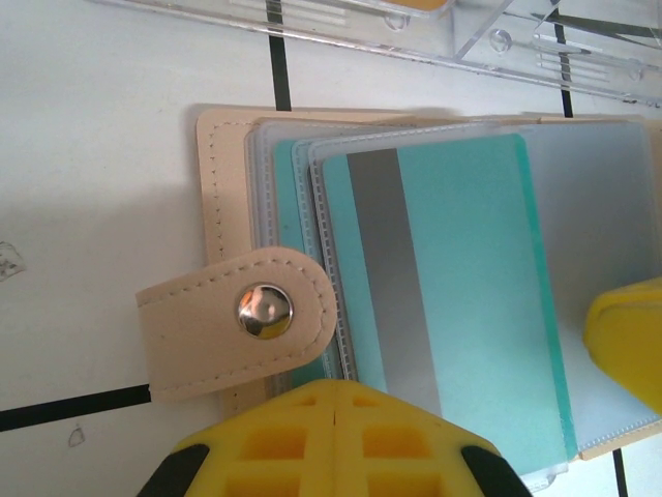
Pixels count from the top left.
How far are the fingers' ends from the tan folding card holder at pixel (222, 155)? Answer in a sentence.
Distance is 6.3 centimetres.
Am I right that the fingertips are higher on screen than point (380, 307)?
No.
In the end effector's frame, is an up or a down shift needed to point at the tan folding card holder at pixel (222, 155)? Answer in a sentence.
Move up.
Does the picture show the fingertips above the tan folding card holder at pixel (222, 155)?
No.
